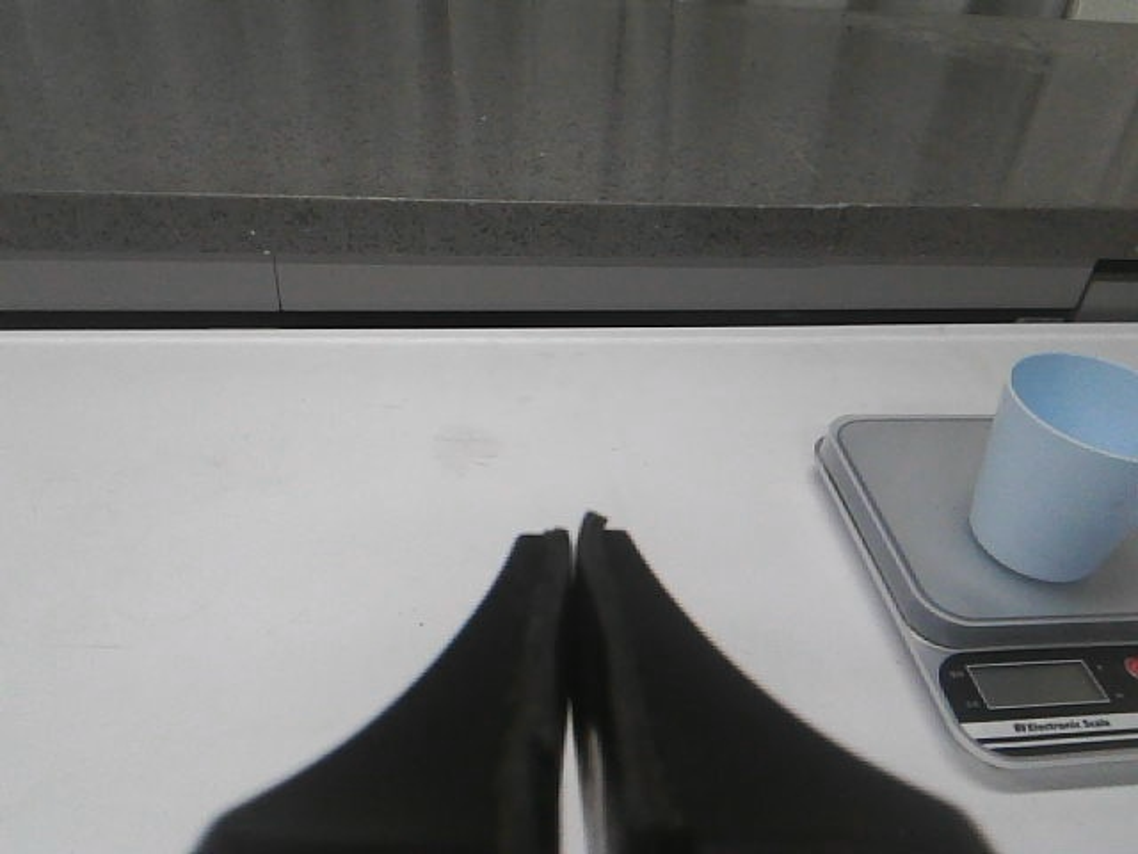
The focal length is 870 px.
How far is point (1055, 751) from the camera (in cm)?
34.7
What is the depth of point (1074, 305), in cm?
64.4
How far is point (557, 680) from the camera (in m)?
0.09
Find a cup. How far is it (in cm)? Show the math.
Position in the image: (1057, 484)
Opposite edges: (1053, 353), (1053, 580)
Apparent size = 580 - 353 = 227 px
Physical size ≈ 10.0 cm
Distance from the camera = focal length × physical size / apparent size = 870 × 10.0 / 227 = 38.3 cm
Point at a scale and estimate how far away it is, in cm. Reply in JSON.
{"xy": [1025, 659], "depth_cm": 37.9}
